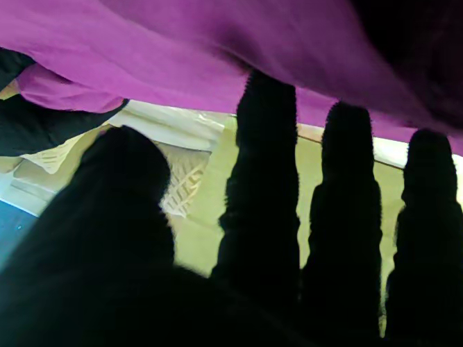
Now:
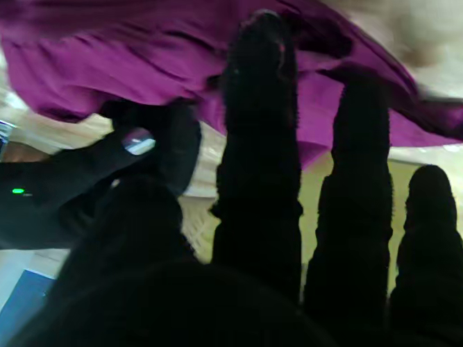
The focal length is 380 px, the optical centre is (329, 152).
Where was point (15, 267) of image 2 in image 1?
out of view
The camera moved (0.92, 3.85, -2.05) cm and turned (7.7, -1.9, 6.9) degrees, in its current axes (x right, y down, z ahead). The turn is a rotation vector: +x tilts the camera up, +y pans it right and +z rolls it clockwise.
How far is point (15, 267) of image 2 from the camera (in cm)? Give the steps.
In image 1: out of view, so can't triangulate
Depth by eye ~ 88.4 cm
